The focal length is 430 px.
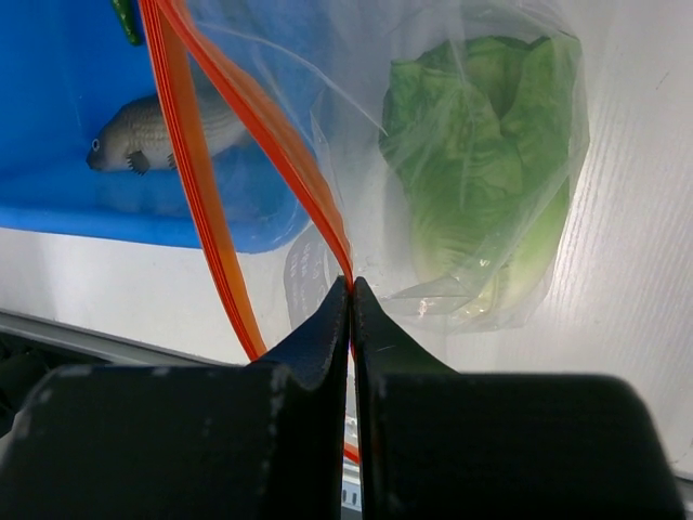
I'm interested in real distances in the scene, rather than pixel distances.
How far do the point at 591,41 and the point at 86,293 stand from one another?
53.5 cm

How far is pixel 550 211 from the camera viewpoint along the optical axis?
31.0cm

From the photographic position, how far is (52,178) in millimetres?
342

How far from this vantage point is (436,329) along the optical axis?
1.228ft

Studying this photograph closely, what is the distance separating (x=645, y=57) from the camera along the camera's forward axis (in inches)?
10.70

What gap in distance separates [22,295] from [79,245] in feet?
0.438

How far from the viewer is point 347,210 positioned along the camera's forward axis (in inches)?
13.95

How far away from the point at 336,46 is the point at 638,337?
0.327 metres

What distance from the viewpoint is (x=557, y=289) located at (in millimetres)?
329

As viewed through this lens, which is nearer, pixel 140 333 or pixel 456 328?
pixel 456 328

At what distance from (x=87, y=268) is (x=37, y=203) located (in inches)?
7.69

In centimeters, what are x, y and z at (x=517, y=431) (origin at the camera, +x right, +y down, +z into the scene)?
(1.5, 1.8, 3.6)

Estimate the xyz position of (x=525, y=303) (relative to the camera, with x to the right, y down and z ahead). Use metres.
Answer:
(0.143, 0.056, 0.338)

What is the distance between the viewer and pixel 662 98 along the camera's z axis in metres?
0.275

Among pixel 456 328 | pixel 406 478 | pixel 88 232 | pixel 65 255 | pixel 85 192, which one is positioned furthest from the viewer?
pixel 65 255

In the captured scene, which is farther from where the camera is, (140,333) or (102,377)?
(140,333)

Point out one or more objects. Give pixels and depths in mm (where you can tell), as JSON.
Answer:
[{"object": "pale green cabbage", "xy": [487, 173], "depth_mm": 307}, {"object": "toy fish", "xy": [161, 137]}, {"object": "orange-red zipper", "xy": [206, 211]}]

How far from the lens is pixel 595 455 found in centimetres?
3.5
